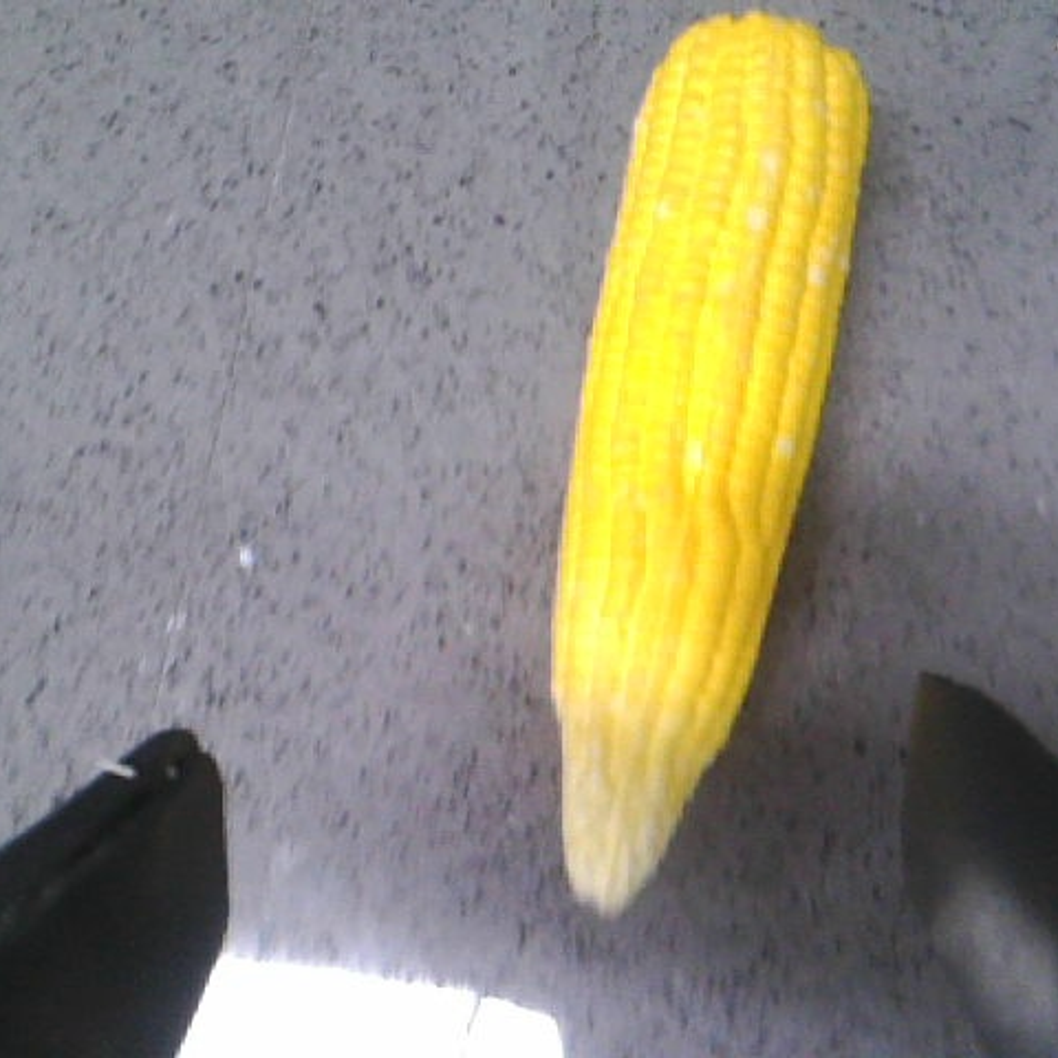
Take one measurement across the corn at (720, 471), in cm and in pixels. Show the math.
Real span ≈ 4.7 cm
Endpoints: (575, 440), (801, 489)
Span in pixels = √((801 - 575)² + (489 - 440)²) = 231 px
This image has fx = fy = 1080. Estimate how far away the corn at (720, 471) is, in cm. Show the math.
Distance from the camera = focal length × real span / span in pixels = 1080 × 4.7 / 231 = 22.0 cm
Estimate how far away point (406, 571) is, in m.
0.249
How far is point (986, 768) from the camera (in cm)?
9.9
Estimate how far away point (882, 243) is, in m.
0.266
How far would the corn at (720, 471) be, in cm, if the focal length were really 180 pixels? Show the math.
Distance from the camera = focal length × real span / span in pixels = 180 × 4.7 / 231 = 3.7 cm
